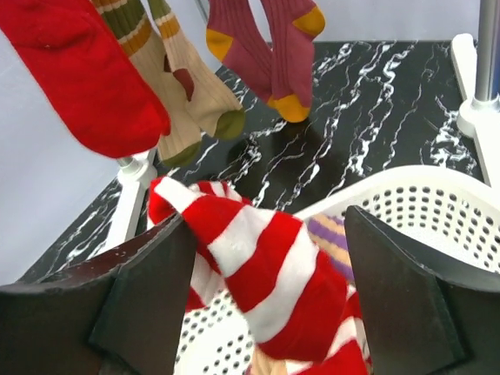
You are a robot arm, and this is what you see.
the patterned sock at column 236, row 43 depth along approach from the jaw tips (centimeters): 37
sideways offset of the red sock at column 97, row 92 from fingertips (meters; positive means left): 0.15
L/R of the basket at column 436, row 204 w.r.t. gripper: right
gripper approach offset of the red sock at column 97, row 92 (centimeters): 16
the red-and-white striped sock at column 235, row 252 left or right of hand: left
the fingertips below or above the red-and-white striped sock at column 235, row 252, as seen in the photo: above
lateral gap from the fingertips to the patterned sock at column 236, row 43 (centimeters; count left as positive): 5
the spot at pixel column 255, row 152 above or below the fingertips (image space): above
